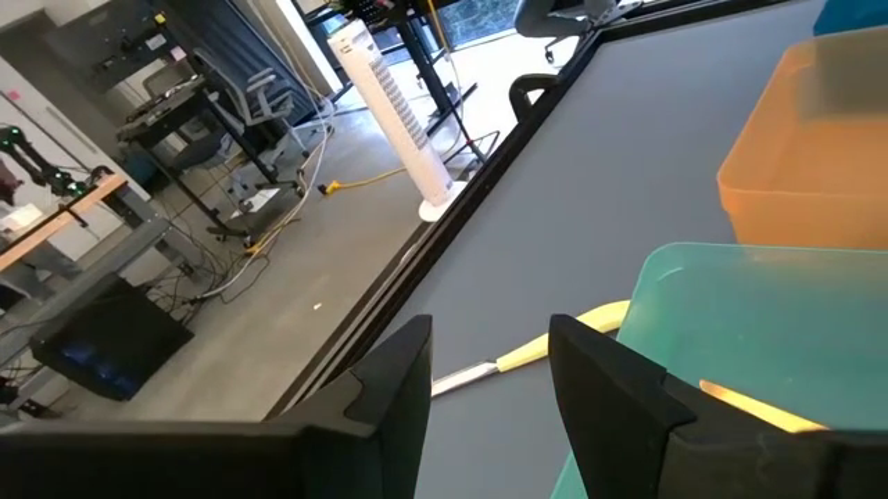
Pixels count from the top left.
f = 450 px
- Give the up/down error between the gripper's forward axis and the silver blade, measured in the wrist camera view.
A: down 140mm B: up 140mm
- A: down 140mm
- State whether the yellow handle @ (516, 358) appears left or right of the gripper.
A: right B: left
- A: right
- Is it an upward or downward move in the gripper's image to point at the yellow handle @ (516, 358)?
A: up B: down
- B: down
